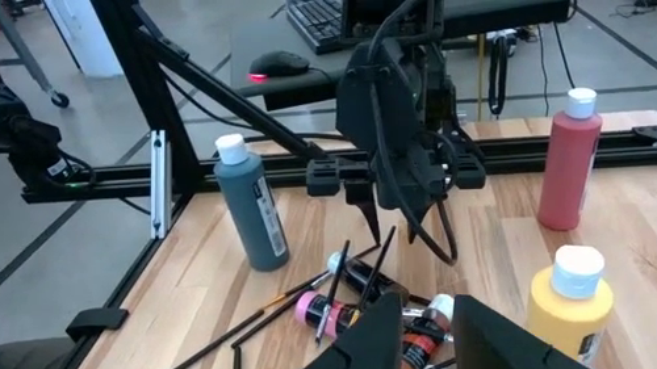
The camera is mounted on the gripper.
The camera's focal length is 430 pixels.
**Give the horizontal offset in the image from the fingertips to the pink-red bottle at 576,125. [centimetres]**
right: 18.5

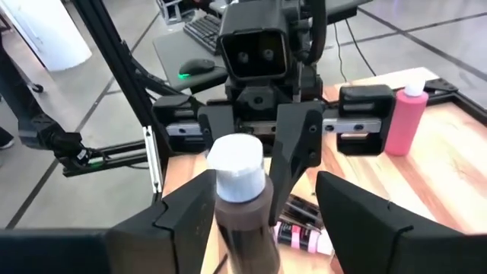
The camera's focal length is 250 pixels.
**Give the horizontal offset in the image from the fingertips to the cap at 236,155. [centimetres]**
left: 1.4

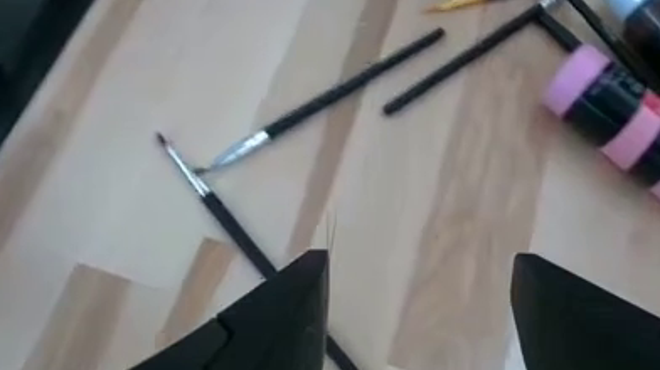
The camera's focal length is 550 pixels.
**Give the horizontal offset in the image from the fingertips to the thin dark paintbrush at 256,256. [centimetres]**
left: 5.7

